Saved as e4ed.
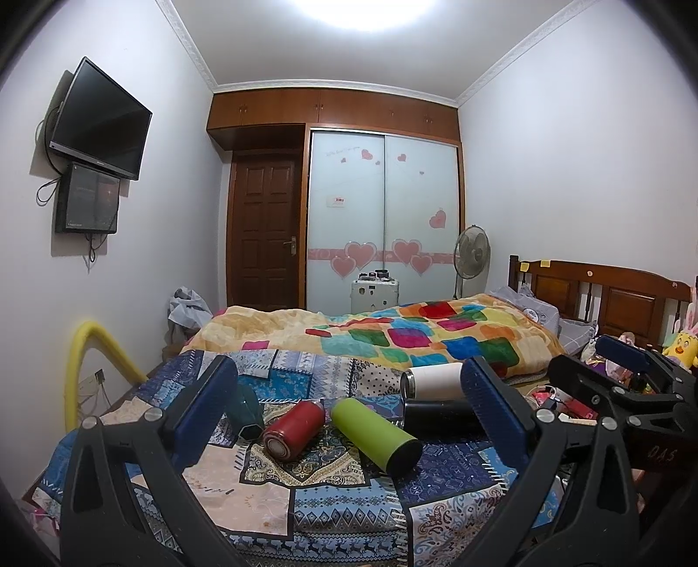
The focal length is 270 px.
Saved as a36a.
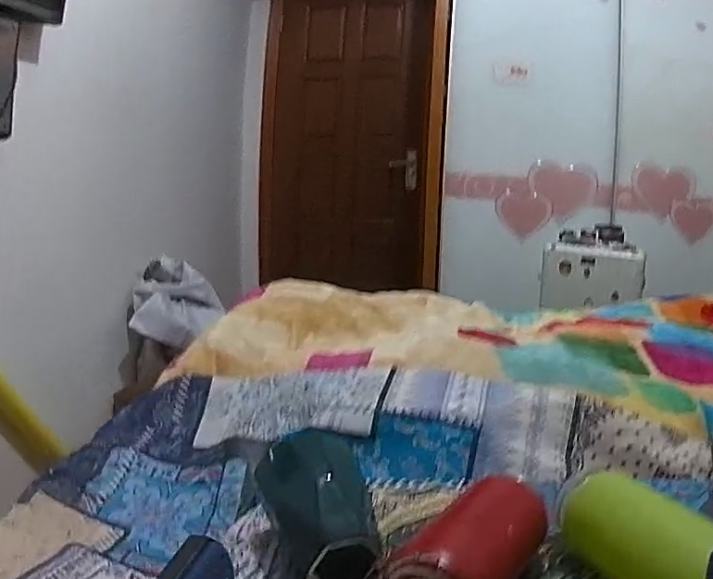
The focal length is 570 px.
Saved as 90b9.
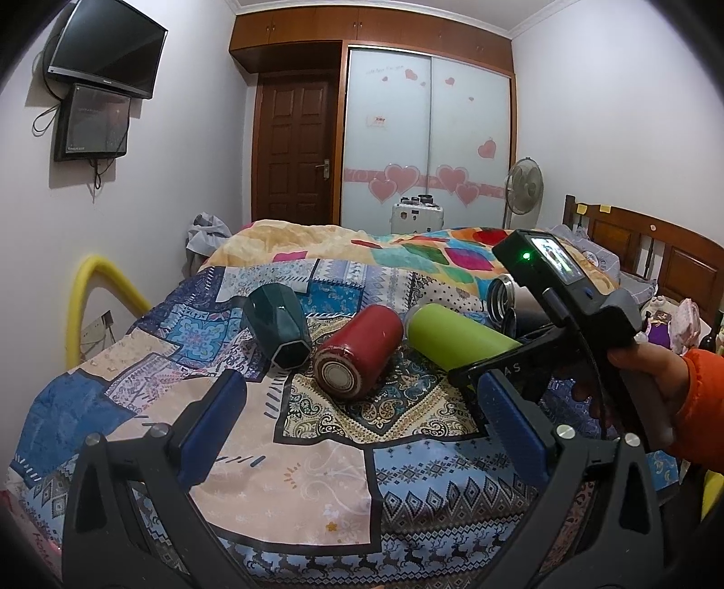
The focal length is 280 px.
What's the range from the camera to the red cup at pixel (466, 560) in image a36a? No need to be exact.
25 cm

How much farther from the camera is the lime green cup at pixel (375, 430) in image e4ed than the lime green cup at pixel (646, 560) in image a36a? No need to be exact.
9 cm

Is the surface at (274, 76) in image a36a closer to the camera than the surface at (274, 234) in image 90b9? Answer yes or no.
No

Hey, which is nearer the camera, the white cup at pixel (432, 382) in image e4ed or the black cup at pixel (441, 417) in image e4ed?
The black cup

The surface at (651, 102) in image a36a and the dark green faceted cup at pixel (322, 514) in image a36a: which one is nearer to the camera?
The dark green faceted cup at pixel (322, 514) in image a36a

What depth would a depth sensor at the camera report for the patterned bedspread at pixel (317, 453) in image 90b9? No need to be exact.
18 cm

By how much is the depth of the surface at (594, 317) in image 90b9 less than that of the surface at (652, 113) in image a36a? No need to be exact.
190 cm

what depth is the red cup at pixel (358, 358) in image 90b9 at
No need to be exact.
23 cm

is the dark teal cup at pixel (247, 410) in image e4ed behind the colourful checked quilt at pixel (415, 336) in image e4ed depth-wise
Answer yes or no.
No

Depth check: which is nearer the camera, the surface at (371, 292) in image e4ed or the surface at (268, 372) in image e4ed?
The surface at (268, 372) in image e4ed

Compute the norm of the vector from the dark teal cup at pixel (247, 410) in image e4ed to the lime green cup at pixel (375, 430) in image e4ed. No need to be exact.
21 cm

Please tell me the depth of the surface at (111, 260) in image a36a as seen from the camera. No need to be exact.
174 cm

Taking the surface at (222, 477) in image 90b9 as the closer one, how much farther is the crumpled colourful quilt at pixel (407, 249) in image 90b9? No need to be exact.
65 cm

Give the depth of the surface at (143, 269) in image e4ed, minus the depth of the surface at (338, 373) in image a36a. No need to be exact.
60 cm

